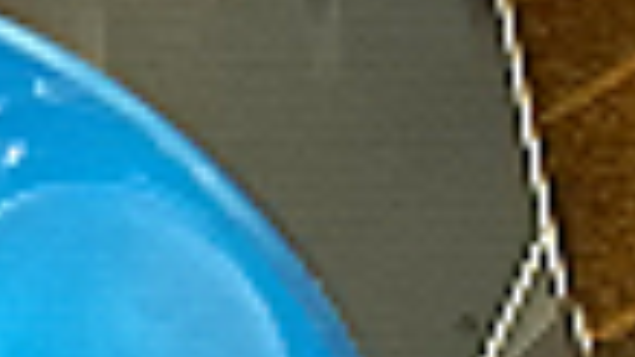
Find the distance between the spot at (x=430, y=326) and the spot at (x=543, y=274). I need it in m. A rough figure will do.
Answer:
0.06 m
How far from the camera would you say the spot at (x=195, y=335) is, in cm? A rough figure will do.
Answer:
16 cm
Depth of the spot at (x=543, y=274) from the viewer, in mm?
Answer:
418 mm
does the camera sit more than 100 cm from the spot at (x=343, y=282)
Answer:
no
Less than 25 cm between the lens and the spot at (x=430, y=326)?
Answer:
no
